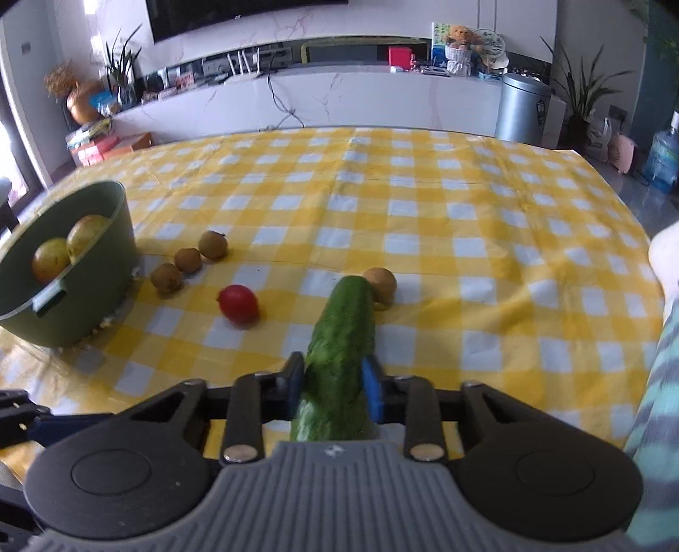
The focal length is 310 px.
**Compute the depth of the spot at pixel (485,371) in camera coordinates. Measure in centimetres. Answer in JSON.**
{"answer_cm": 19.0}

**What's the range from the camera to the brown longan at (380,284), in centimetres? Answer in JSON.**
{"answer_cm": 22.6}

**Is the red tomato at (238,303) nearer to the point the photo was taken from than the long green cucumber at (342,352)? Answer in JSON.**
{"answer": false}

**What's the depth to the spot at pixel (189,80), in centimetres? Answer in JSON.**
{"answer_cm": 162.0}

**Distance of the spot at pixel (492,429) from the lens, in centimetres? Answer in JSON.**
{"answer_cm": 6.3}

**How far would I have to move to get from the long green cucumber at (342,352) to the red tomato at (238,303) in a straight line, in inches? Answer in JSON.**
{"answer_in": 4.3}

